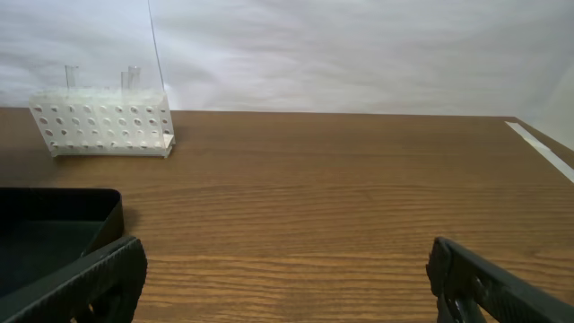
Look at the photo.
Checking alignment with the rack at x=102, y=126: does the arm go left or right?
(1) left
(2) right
1
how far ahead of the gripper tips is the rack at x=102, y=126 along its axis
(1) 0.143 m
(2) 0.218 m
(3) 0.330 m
3
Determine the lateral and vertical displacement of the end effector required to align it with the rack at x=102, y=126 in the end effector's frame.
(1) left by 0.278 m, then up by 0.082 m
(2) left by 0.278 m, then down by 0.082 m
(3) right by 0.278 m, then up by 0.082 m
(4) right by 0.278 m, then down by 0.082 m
2
